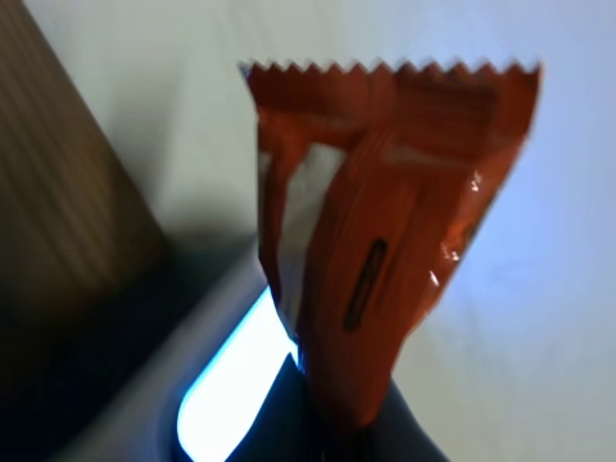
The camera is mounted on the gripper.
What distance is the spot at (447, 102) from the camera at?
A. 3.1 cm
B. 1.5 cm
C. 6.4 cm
C
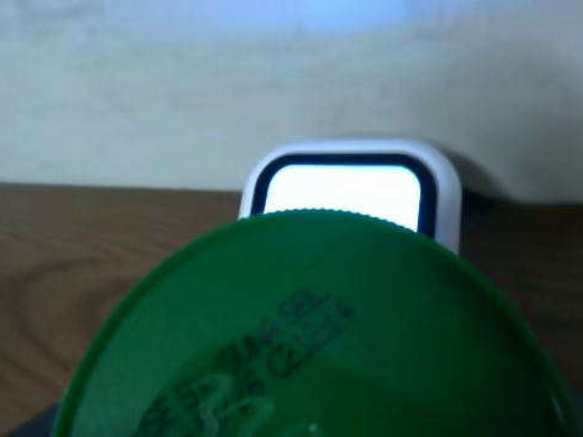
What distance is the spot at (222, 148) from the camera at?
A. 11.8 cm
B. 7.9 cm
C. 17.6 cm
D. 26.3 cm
D
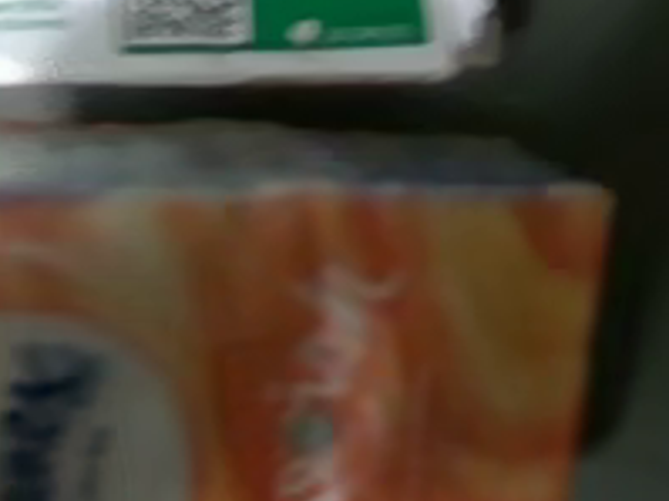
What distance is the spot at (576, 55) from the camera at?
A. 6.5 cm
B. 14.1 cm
B
